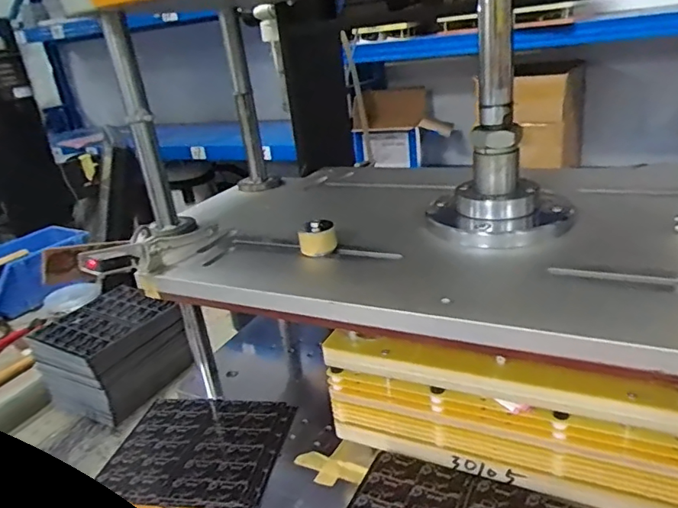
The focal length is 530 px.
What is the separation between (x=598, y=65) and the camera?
5.231ft

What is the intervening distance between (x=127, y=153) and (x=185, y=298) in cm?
45.9

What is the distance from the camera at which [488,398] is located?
1.331 feet

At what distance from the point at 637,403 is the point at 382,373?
0.604ft

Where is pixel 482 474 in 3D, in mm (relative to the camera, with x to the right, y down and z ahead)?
(116, 178, 427)

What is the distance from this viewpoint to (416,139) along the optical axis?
5.406 feet

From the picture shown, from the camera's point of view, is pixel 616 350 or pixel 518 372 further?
pixel 518 372

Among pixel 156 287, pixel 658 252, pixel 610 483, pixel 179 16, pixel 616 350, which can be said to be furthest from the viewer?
pixel 179 16

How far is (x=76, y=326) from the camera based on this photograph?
2.326ft

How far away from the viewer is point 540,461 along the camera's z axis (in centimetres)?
40.1

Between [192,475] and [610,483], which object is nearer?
[610,483]

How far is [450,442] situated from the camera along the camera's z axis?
1.428 feet

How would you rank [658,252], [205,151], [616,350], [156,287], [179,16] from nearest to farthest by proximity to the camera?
[616,350] → [658,252] → [156,287] → [179,16] → [205,151]

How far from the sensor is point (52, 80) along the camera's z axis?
165.6 centimetres

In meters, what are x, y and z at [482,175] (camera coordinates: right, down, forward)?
(0.131, -0.072, 0.483)

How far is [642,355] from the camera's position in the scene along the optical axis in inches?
12.05

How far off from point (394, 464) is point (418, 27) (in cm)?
135.2

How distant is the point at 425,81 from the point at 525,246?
58.71 inches

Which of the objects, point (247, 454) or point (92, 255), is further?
point (247, 454)

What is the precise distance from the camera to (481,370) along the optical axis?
0.408 metres

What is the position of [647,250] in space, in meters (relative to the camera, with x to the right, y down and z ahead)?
(0.251, -0.003, 0.428)

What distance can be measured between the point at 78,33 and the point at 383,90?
0.933 metres

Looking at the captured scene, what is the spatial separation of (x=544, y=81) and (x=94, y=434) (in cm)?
129.3
